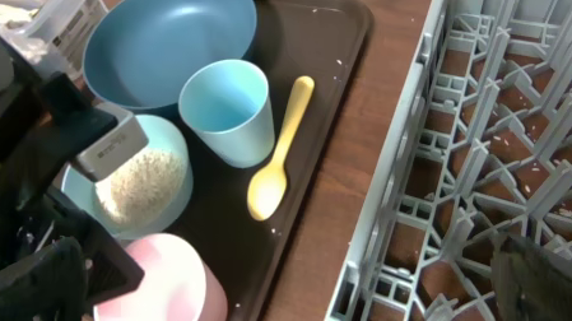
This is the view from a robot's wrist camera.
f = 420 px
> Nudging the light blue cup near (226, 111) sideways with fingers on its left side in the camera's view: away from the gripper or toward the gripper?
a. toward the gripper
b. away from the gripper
a.
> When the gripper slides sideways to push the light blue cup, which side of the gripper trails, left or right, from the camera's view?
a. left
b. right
b.
